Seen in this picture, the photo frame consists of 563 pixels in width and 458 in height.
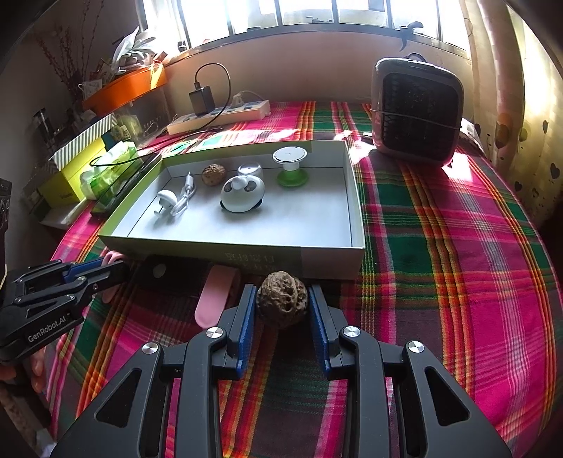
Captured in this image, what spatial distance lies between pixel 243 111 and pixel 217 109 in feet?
0.314

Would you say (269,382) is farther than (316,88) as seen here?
No

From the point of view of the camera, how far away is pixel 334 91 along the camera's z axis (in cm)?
44.9

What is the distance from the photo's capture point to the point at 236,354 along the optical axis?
0.231ft

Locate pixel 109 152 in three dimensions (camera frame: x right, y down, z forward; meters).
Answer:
(-0.348, -0.171, 0.315)

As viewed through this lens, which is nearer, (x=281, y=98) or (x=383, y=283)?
(x=383, y=283)

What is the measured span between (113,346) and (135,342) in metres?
0.029

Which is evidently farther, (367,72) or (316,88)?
(316,88)

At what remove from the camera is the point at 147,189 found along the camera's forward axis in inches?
9.17

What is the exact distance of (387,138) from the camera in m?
0.220

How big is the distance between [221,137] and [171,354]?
1.194 ft

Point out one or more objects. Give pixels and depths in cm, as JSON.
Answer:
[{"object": "plaid cloth", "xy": [440, 247], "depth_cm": 14.7}, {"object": "brown walnut", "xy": [282, 304], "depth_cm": 10.2}, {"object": "small heater", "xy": [417, 109], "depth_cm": 17.4}]

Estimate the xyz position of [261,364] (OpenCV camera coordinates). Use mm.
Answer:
(-11, 77, 115)

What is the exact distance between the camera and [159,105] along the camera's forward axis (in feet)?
1.633

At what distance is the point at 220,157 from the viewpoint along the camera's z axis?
0.244 m

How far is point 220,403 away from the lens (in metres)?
0.098

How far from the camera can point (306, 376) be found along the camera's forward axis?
10.6 cm

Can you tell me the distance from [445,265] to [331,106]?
425 millimetres
